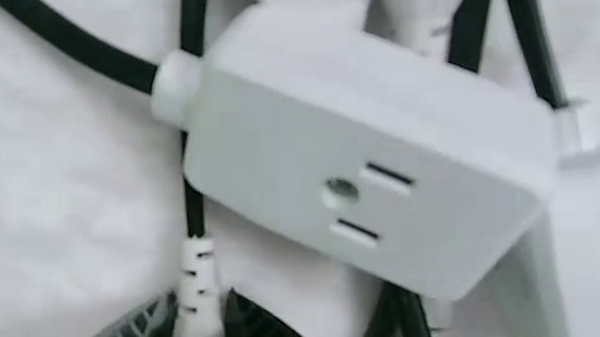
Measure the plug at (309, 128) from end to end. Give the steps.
Actual size: about 5.8 cm
Edge pixels: (160, 68), (534, 219)
Size in the image = sqrt((534 - 160)^2 + (219 - 68)^2) = 403 px
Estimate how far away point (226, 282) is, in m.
0.118
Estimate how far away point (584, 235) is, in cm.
7.8
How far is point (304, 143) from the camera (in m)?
0.076
